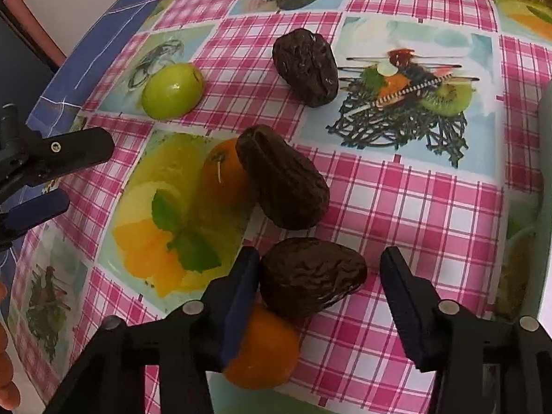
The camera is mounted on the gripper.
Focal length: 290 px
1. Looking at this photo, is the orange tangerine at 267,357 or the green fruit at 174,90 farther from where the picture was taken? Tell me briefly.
That would be the green fruit.
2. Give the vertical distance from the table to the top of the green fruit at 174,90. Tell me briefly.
It reaches 3.3 cm.
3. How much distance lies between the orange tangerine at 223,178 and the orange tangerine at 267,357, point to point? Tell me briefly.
It's about 8.1 cm.
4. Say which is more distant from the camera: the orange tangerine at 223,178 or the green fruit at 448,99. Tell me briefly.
It would be the green fruit.
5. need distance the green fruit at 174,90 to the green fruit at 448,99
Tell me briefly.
Just about 17.5 cm.
